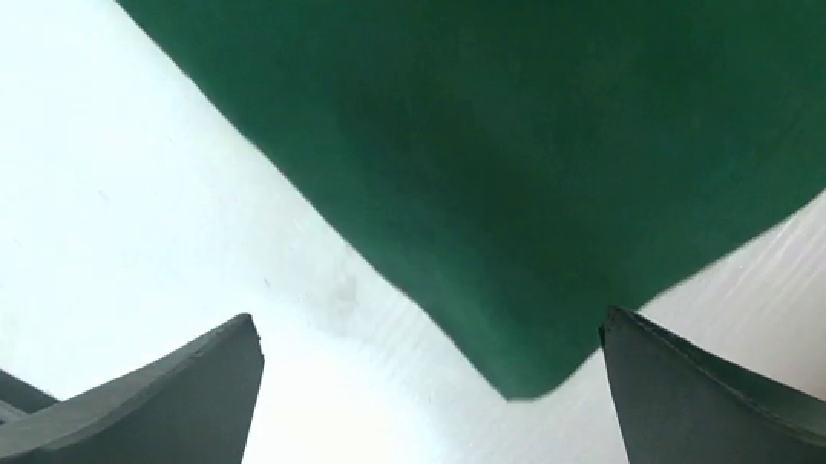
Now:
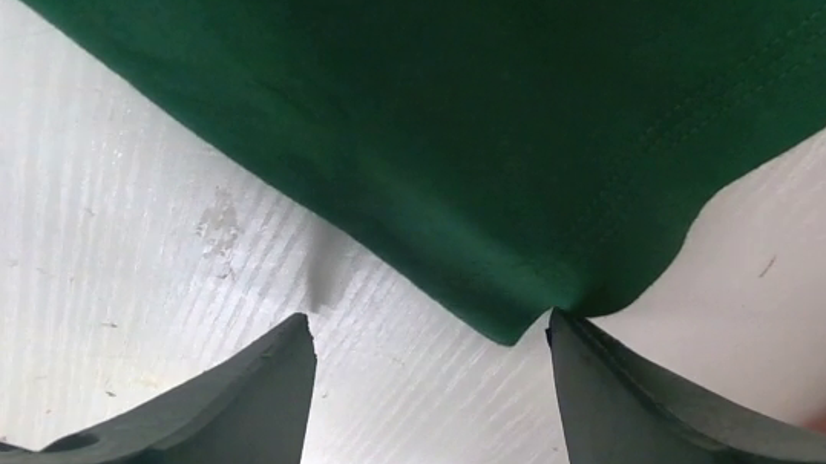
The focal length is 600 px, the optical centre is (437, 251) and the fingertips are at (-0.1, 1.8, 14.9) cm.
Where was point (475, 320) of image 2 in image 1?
[498, 377]
